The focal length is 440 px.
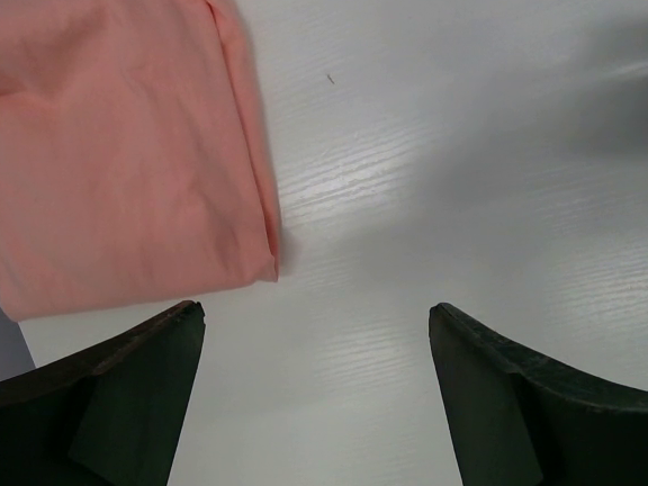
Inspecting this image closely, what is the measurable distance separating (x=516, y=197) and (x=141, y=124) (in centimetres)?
21.6

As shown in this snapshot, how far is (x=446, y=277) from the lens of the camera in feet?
0.86

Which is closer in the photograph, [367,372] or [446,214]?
[446,214]

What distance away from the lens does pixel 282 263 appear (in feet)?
0.93

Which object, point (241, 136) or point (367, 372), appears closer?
point (241, 136)

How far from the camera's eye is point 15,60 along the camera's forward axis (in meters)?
0.24

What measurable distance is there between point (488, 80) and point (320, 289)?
0.16m

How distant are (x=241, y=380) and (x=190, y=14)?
23.0 centimetres

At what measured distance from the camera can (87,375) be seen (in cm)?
8.4

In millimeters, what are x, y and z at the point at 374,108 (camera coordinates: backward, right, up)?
(-259, 29, 78)

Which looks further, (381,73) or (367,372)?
(367,372)

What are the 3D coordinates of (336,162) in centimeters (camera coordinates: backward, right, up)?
(-26.8, 0.8, 4.8)

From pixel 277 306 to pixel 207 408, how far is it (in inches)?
3.76

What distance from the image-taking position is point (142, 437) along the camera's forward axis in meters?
0.10

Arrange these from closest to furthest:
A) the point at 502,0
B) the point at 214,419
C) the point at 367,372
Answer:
the point at 502,0 < the point at 367,372 < the point at 214,419

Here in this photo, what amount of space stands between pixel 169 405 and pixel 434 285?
183 millimetres

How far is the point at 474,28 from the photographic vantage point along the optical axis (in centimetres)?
24.3

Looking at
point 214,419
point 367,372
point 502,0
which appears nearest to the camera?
point 502,0

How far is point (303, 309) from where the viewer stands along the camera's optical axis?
0.28 meters

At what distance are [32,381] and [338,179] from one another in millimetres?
208

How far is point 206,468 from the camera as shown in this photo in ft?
1.04

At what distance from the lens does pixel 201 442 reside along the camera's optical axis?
0.32 meters

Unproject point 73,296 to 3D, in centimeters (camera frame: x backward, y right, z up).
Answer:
(-28.8, -16.4, -3.5)
